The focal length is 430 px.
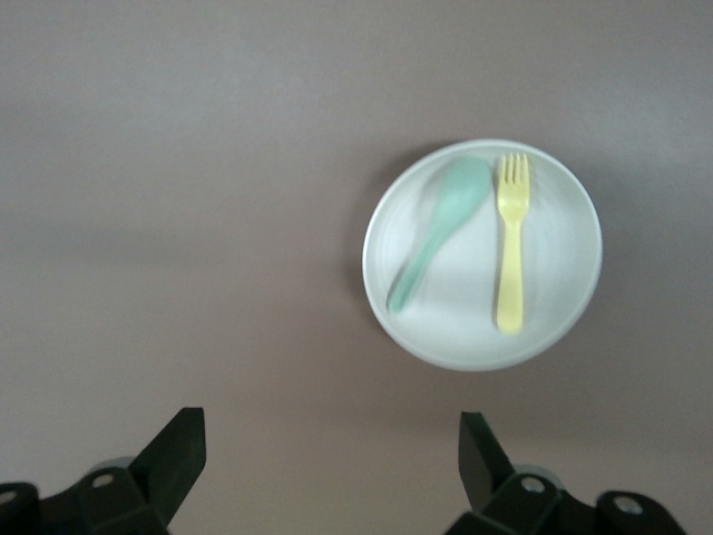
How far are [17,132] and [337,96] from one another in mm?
272

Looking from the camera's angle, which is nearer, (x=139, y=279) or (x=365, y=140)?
(x=365, y=140)

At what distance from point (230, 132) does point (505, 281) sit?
269 mm

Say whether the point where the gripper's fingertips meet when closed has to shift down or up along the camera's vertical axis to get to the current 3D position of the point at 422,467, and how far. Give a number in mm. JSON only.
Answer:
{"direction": "down", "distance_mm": 146}

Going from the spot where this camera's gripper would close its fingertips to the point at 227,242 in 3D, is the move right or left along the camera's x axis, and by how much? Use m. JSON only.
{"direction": "left", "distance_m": 0.108}

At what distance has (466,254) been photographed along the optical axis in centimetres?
38.5

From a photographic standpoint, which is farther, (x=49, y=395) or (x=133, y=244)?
(x=49, y=395)

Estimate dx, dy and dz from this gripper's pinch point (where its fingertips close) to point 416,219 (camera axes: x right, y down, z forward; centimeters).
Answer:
(5.9, -10.9, 21.2)

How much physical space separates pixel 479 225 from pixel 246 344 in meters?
0.245

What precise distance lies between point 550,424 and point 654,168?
10.21 inches

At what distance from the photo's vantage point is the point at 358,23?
0.331 metres

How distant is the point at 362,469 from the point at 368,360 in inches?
5.20

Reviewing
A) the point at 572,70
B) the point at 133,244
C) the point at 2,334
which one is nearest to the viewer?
the point at 572,70

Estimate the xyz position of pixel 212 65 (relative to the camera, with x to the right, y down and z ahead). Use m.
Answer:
(-0.118, -0.165, 0.342)

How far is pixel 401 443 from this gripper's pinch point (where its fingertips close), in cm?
31.2

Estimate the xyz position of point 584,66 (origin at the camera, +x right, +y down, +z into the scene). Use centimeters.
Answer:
(17.6, -16.2, 33.6)

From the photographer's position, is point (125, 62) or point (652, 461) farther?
point (652, 461)

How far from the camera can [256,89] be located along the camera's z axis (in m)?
0.347

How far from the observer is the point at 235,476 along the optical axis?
46.8cm

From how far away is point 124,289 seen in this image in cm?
40.4

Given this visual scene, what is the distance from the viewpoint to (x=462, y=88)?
34.4 cm

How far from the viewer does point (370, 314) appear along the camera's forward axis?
0.406 metres

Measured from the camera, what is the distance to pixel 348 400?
1.428ft

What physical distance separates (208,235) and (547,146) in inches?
11.85

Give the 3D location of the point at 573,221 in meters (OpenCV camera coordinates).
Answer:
(0.183, -0.044, 0.368)

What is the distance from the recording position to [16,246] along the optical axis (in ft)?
1.291

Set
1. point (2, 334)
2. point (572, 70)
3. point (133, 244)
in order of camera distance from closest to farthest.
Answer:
point (572, 70) < point (133, 244) < point (2, 334)
